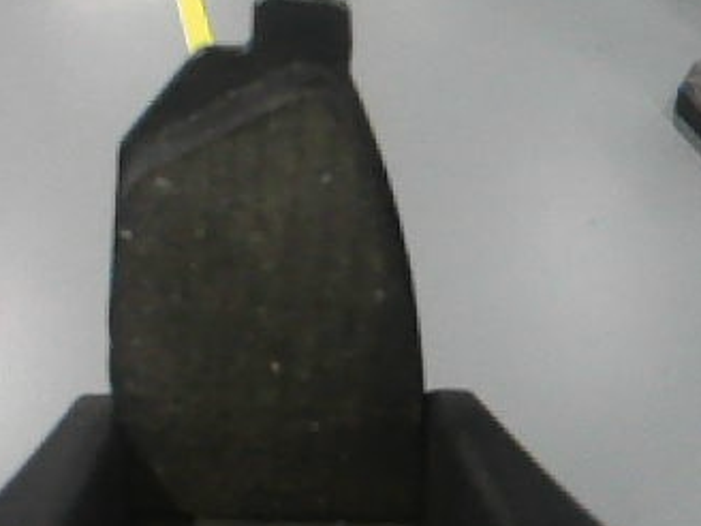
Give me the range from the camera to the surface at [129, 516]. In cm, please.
That's 12.1 centimetres.
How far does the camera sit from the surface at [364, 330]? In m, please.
0.117 metres, roughly.
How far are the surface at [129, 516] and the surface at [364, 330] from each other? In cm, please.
Just about 3.5 centimetres.
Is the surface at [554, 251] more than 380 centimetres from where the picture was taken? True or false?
false
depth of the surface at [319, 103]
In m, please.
I'd estimate 0.119 metres.
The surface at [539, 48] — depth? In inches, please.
Estimated at 85.7 inches.
